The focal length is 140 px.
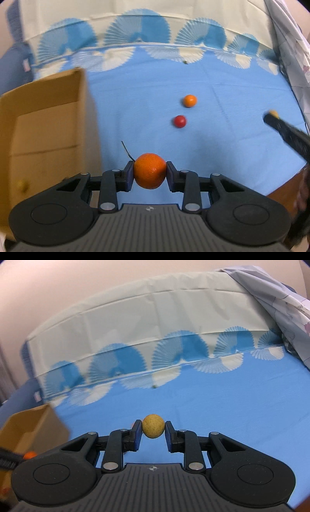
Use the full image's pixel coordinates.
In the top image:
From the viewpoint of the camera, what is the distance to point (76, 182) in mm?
82

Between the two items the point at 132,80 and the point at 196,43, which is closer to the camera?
the point at 132,80

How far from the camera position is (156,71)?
1.478 ft

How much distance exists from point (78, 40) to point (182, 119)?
1.596ft

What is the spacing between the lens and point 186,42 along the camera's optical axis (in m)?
0.54

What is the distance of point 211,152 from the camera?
32.8 centimetres

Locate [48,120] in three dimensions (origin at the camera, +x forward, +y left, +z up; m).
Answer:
(0.310, 0.269, 0.024)

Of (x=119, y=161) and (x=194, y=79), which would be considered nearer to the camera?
(x=119, y=161)

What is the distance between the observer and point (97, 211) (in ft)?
0.19

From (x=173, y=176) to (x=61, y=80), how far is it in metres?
0.31

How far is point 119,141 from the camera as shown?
33.1 cm

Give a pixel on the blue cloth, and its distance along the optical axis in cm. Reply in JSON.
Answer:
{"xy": [145, 108], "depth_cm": 37.9}

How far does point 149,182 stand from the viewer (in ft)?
0.40

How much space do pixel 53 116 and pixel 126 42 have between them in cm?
39.6

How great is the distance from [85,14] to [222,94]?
0.57 metres

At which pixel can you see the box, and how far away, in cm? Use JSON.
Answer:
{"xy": [45, 124], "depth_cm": 30.4}

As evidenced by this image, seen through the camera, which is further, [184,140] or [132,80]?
[132,80]

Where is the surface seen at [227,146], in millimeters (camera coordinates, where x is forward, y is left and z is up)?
(337, -199, -45)

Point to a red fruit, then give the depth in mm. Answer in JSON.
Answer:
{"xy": [180, 121], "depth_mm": 346}

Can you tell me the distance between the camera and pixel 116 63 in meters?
0.46
